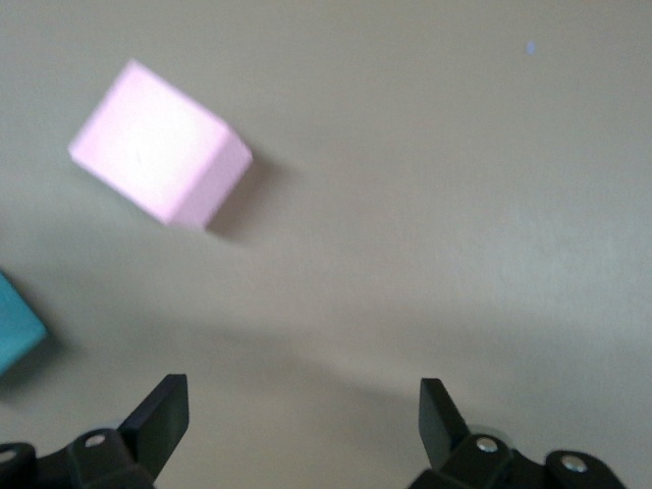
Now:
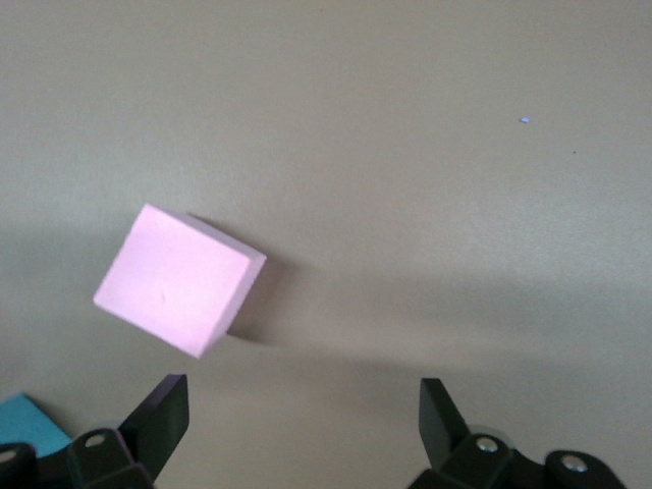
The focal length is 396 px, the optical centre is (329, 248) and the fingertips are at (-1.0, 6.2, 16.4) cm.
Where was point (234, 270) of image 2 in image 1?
[212, 139]
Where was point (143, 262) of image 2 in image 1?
[122, 118]
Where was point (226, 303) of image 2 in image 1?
[201, 170]
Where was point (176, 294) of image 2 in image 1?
[151, 156]
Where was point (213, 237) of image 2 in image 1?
[194, 104]
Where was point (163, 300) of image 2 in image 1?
[138, 159]
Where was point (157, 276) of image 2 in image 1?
[135, 136]
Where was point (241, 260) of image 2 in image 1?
[221, 131]
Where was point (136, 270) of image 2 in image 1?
[114, 126]
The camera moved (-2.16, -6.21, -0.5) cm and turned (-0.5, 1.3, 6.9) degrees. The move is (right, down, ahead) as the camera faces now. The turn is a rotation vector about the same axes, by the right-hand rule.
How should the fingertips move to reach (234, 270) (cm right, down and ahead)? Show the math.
Same point in image 1: (212, 139)
Lens distortion: small
Corrected for the turn = (212, 139) rotated by (0.5, -1.3, -6.9) degrees = (189, 150)
Parallax in y = 150 - 270 = -120 px
Pixels from centre = 150 - 248 = -98 px
Depth = (focal length · move down - pixels from centre · move ahead) / parallax = (396 · (-6.21) - (-98) · (-0.5)) / (-120) = (-2459.16 - 49) / (-120) = -2508.16 / (-120) = 20.9 cm
Right of the camera = (x - centre x) · depth / focal length = (234 - 329) · 20.9 / 396 = -5.0 cm
Down from the camera = (y - centre y) · depth / focal length = (270 - 248) · 20.9 / 396 = 1.2 cm
From the fingertips = (right, down, depth) - fingertips = (-5.0, 1.2, 20.9) - (-1.0, 6.2, 16.4) = (-4.0, -5.0, 4.5) cm
Is that point where the fingertips would close? no
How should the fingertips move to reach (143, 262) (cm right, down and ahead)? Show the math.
Same point in image 1: (122, 118)
Lens distortion: small
Corrected for the turn = (122, 118) rotated by (0.5, -1.3, -6.9) degrees = (95, 139)
Parallax in y = 139 - 262 = -123 px
Pixels from centre = 139 - 248 = -109 px
Depth = (focal length · move down - pixels from centre · move ahead) / parallax = (396 · (-6.21) - (-109) · (-0.5)) / (-123) = (-2459.16 - 54.5) / (-123) = -2513.66 / (-123) = 20.4 cm
Right of the camera = (x - centre x) · depth / focal length = (143 - 329) · 20.4 / 396 = -9.6 cm
Down from the camera = (y - centre y) · depth / focal length = (262 - 248) · 20.4 / 396 = 0.7 cm
From the fingertips = (right, down, depth) - fingertips = (-9.6, 0.7, 20.4) - (-1.0, 6.2, 16.4) = (-8.6, -5.5, 4.0) cm
Is that point where the fingertips would close? no
